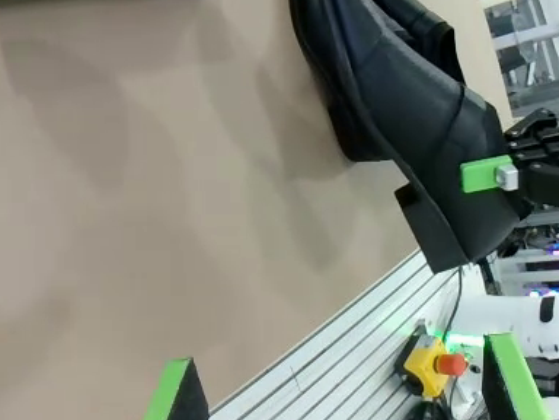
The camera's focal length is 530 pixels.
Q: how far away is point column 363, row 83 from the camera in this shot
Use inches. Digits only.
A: 14.9
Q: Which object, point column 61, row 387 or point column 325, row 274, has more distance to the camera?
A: point column 325, row 274
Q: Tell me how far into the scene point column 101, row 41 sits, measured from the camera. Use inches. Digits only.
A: 15.6
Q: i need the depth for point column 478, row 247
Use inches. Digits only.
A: 16.2
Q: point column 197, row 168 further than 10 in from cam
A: yes
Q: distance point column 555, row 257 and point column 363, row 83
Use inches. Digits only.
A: 101.2
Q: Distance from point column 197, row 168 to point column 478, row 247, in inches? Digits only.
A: 9.7
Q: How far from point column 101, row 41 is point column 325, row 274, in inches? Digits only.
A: 12.6
